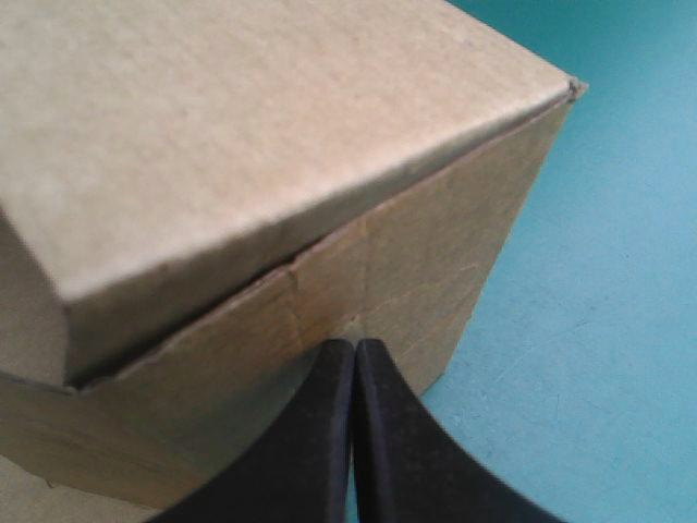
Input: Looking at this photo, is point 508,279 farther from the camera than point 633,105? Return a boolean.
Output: False
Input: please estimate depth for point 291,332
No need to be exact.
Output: 11 centimetres
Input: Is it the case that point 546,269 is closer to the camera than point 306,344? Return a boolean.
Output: False
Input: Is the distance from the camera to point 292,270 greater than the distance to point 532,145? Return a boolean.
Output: False
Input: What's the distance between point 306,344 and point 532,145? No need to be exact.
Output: 7 centimetres
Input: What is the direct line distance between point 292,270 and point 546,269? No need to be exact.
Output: 23 centimetres
